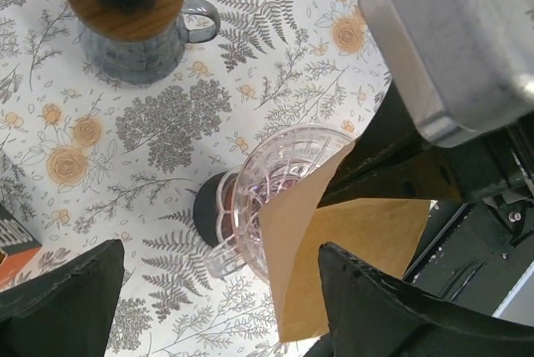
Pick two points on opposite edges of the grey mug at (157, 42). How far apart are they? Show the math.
Real span ~ 13.5 cm
Opposite edges: (87, 57), (219, 29)
Span in pixels = sqrt((219 - 87)**2 + (57 - 29)**2) = 135 px
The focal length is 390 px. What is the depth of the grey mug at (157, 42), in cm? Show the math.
Depth = focal length * real span / span in pixels = 390 * 13.5 / 135 = 39.0 cm
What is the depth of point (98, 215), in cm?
40.2
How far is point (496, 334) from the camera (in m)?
0.062
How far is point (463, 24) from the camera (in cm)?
6.3
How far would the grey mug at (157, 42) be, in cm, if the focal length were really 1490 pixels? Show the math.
Depth = focal length * real span / span in pixels = 1490 * 13.5 / 135 = 149.0 cm
